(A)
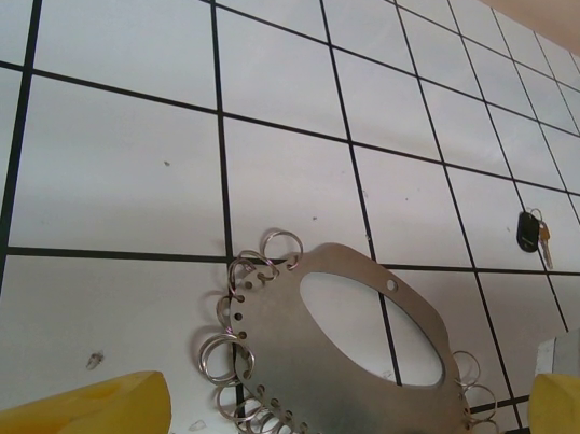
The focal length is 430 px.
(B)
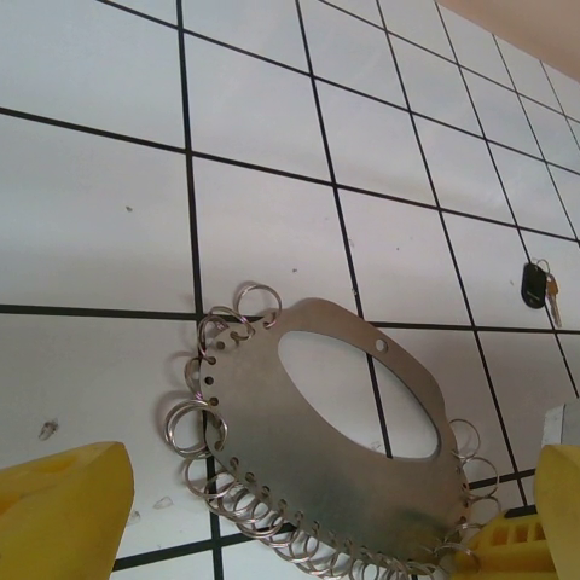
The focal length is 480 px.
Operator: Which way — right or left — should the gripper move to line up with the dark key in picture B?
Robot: right
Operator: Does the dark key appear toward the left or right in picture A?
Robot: right
